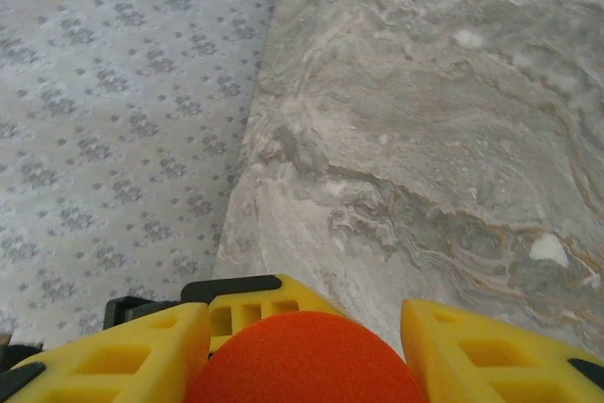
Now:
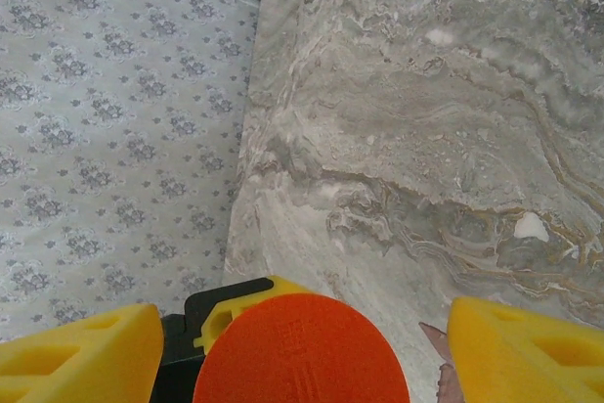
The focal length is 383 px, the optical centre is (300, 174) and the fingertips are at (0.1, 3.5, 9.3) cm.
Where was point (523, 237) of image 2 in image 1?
[539, 258]
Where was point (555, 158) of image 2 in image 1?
[583, 179]
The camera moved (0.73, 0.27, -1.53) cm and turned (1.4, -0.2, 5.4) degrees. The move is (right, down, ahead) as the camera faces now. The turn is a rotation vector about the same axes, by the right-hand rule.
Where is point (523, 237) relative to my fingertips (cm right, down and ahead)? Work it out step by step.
Match in image 1: (539, 258)
Lens distortion: small
Without the rotation = (539, 258) rotated by (-1.4, 0.2, -5.4) degrees = (549, 245)
Shift in x = 549 - 523 = 26 px
Pixels from centre = 549 - 300 = 249 px
Depth = (focal length * move right - pixels from centre * move ahead) / shift = (383 * 0.73 - 249 * (-1.53)) / 26 = (279.59 - (-380.97)) / 26 = 660.56 / 26 = 25.4 cm
Right of the camera ≈ 15.0 cm
Down from the camera ≈ 4.2 cm
Offset = (right, down, depth) - fingertips = (15.0, 4.2, 25.4) - (0.1, 3.5, 9.3) = (14.9, 0.7, 16.1) cm
Between the fingers? no
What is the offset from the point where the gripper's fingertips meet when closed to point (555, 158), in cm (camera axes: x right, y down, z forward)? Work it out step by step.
Match in image 1: (583, 179)
Lens distortion: small
Without the rotation = (583, 179) rotated by (-1.4, 0.2, -5.4) degrees = (585, 162)
Shift in x = 585 - 555 = 30 px
Pixels from centre = 585 - 300 = 285 px
Depth = (focal length * move right - pixels from centre * move ahead) / shift = (383 * 0.73 - 285 * (-1.53)) / 30 = (279.59 - (-436.05)) / 30 = 715.64 / 30 = 23.9 cm
Right of the camera ≈ 16.1 cm
Down from the camera ≈ -1.0 cm
Offset = (right, down, depth) - fingertips = (16.1, -1.0, 23.9) - (0.1, 3.5, 9.3) = (16.0, -4.5, 14.6) cm
Between the fingers? no
